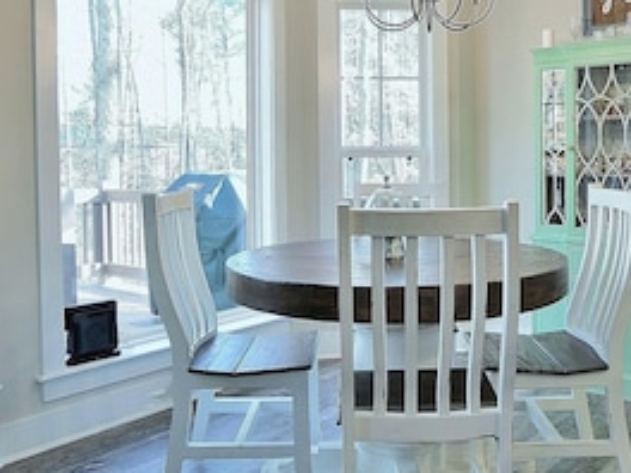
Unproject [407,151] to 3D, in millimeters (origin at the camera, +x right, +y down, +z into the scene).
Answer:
(535, -493, 3917)

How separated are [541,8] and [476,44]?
0.42 meters

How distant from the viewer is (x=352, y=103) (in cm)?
384

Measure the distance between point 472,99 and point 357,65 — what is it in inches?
27.8

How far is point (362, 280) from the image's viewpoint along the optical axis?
1.96 m

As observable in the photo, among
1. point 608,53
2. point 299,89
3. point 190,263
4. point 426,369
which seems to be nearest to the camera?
point 426,369

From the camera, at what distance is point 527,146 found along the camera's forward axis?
379 cm

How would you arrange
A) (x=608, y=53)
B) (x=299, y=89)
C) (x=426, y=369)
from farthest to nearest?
(x=299, y=89) → (x=608, y=53) → (x=426, y=369)

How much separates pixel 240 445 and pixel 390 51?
2.40m

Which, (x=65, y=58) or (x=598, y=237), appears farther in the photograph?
(x=65, y=58)

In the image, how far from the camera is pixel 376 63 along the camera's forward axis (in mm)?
3846

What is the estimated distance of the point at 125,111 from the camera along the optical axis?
3.20 metres

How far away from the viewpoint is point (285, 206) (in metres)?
3.67

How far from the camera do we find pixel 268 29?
356 centimetres

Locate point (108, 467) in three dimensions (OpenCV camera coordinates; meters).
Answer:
(-0.73, 0.82, 2.72)

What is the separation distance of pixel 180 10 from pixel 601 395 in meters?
2.63

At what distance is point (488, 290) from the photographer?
1818 millimetres

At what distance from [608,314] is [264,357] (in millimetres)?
1142

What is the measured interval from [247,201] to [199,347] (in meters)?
1.34

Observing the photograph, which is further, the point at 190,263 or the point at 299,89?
the point at 299,89

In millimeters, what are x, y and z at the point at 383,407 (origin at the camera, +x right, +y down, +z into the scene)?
(178, 417, 1786)

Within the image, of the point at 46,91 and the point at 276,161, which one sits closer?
the point at 46,91

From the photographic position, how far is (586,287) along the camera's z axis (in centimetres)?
251
